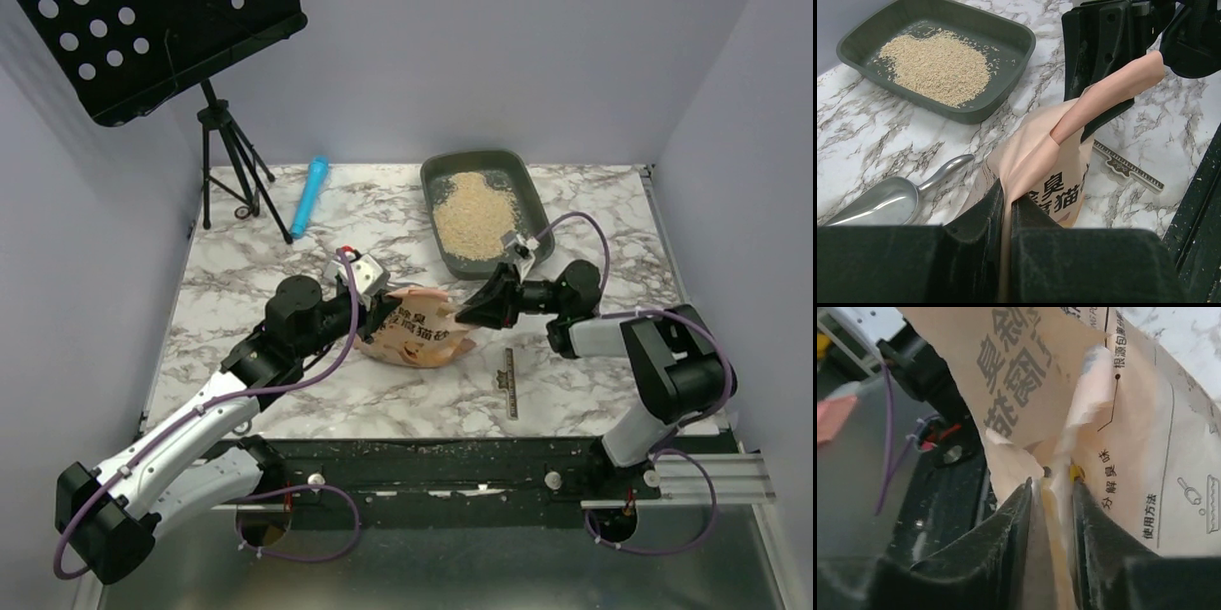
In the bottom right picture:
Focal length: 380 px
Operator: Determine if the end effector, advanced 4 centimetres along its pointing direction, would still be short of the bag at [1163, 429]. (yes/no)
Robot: No
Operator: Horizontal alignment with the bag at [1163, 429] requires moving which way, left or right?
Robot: right
